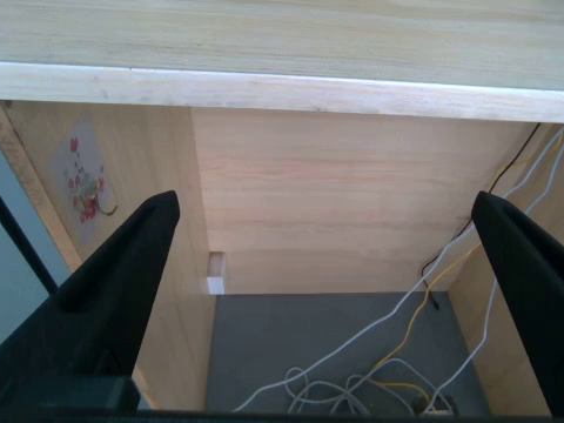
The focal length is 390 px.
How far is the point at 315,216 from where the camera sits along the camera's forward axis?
3.160ft

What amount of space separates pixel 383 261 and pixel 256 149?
534 mm

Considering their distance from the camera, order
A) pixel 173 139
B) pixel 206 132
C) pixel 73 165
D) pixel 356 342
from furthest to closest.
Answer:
1. pixel 356 342
2. pixel 206 132
3. pixel 173 139
4. pixel 73 165

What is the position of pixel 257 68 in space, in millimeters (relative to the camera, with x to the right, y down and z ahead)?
(-11, -61, 167)

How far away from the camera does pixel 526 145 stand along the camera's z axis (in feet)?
2.684

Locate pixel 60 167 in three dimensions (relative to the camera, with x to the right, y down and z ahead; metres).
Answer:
(-0.155, -0.030, 0.275)

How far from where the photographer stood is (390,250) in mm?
1075

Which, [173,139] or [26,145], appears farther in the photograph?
[173,139]

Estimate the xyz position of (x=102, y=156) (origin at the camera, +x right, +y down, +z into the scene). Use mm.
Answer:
(-158, -48, 346)

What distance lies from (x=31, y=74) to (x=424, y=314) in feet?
3.924

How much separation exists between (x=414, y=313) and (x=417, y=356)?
133 millimetres

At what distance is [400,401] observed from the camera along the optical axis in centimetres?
100.6

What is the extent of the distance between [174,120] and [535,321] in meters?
0.598

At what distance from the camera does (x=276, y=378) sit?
3.364 feet

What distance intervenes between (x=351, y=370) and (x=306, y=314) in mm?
204

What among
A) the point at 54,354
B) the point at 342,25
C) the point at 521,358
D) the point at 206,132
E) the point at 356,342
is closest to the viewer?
the point at 54,354

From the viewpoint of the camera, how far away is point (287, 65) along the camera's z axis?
0.172m

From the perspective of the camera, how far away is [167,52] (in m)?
0.172

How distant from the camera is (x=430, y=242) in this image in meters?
1.059

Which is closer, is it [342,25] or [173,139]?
[342,25]

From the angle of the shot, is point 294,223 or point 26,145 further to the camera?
point 294,223

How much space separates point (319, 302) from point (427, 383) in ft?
1.227

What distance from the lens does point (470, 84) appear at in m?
0.173
